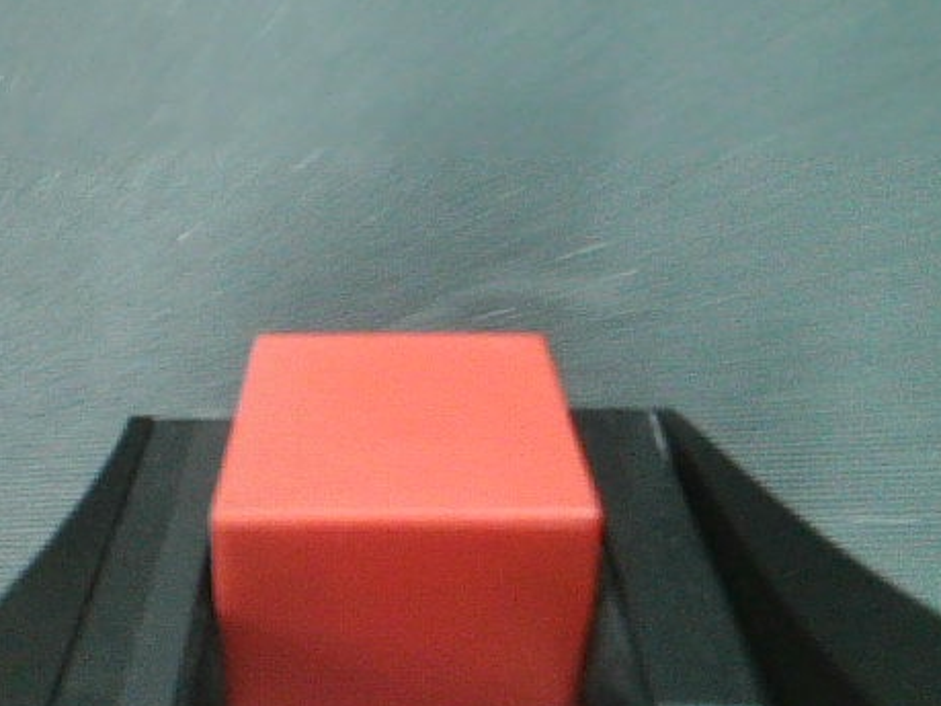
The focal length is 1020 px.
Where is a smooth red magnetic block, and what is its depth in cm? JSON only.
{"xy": [411, 516], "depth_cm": 8.5}
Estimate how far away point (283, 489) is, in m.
0.090
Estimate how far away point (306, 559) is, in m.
0.087
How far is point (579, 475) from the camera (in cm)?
9.9
